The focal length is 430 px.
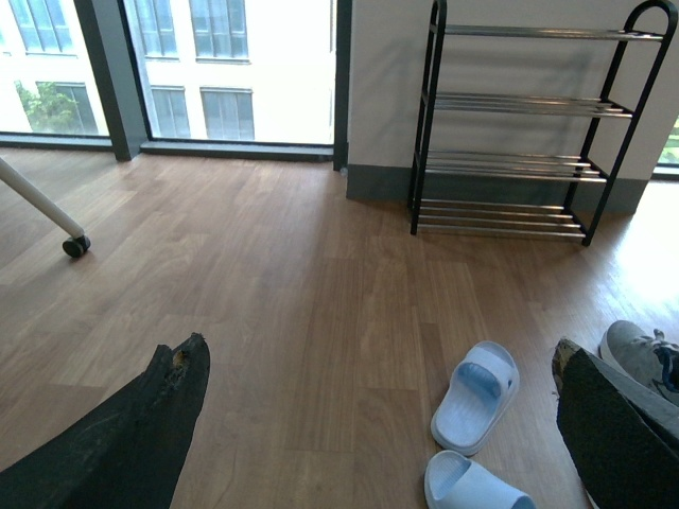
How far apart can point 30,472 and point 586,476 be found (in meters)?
0.099

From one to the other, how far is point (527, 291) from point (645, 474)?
3.006 feet

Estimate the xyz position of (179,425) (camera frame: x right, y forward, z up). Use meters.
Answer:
(-0.032, 0.084, -0.033)

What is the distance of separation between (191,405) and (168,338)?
2.537ft

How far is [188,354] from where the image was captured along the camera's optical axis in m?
0.086

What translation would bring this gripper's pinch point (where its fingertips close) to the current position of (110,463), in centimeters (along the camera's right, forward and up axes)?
(-4.4, -3.8, -0.9)

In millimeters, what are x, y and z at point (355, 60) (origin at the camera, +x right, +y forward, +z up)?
(43, 1113, 529)

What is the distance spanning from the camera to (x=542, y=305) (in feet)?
2.881

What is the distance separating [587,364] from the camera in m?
0.086

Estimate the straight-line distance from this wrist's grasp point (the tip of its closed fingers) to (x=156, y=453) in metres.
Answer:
0.051

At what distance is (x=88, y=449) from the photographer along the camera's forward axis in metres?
0.064

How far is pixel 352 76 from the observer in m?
1.137

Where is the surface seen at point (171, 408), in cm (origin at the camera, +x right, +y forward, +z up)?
(-3.2, 8.0, -2.8)

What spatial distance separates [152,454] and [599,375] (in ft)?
0.280

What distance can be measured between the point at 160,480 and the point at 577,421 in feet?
0.274

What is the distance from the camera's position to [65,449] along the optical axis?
0.064 metres

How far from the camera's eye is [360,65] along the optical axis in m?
1.118

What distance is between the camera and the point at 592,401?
0.270 feet

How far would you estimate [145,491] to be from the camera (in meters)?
0.074
